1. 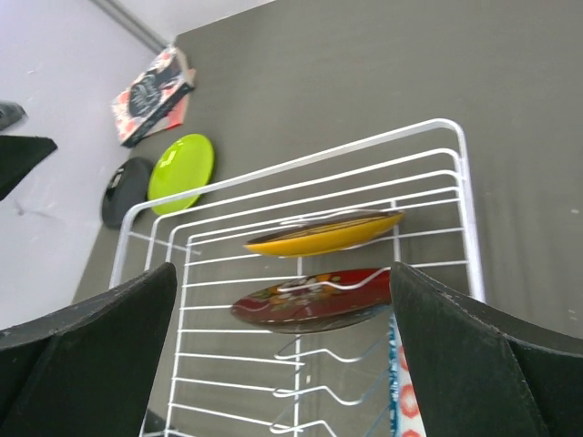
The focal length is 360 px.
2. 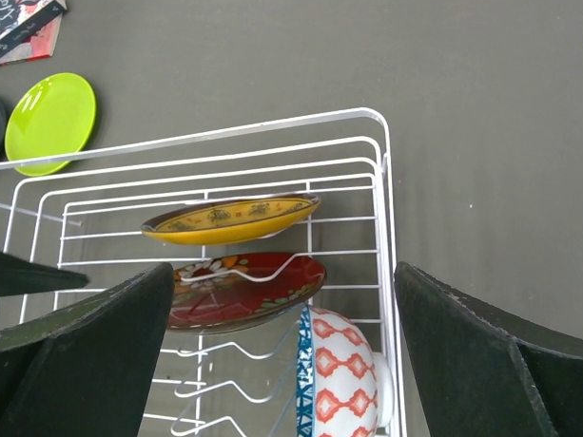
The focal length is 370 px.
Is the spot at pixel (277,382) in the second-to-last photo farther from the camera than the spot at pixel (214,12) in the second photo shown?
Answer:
no
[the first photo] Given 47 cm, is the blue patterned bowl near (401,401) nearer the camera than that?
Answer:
yes
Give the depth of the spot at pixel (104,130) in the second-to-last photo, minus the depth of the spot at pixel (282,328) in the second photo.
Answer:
43.2 cm
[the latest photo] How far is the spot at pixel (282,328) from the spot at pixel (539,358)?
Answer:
31.0 cm
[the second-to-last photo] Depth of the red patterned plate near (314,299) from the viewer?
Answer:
28.0 cm
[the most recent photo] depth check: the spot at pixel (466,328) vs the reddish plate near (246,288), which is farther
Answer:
the reddish plate near (246,288)
